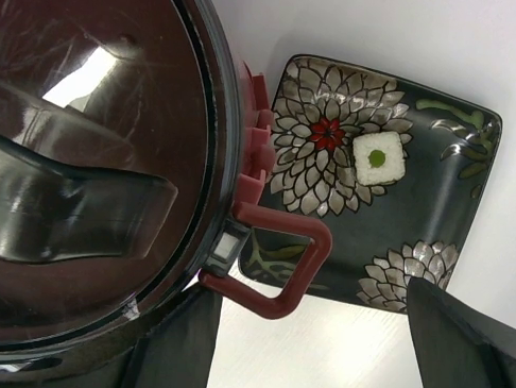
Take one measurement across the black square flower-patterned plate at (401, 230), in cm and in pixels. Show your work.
Real span ≈ 19.5 cm
Edge pixels: (334, 299), (399, 79)
Span in pixels = √((399 - 334)² + (299 - 79)²) = 229 px
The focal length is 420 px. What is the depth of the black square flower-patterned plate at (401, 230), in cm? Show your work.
Distance = focal length · real span / span in pixels = 420 · 19.5 / 229 = 35.8 cm
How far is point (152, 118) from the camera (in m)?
0.127
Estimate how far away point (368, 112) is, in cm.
34.7
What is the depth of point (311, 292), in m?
0.371
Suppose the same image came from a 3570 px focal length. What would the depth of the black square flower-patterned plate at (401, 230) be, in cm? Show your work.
Distance = focal length · real span / span in pixels = 3570 · 19.5 / 229 = 304.0 cm
